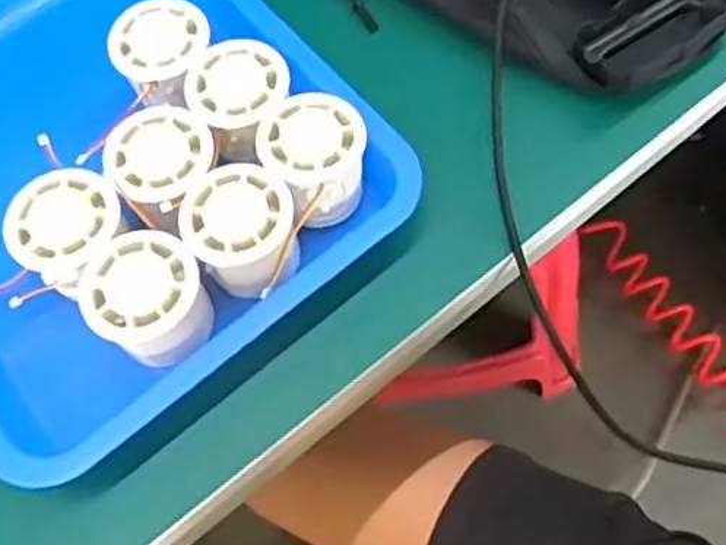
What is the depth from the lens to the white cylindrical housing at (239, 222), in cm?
45.9
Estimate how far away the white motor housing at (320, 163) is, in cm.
47.5
